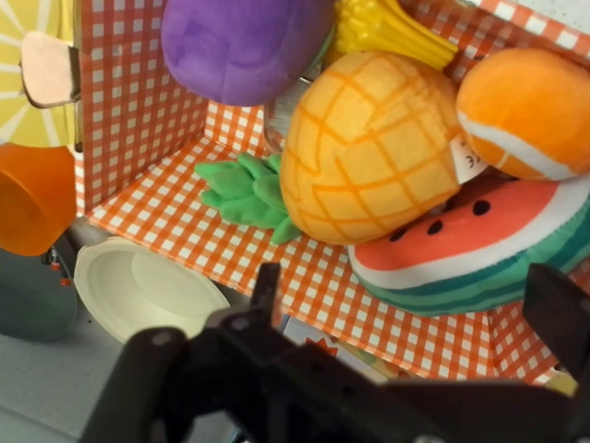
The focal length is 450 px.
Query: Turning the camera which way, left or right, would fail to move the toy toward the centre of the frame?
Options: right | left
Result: left
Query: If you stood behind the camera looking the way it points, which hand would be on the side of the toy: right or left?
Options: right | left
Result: right
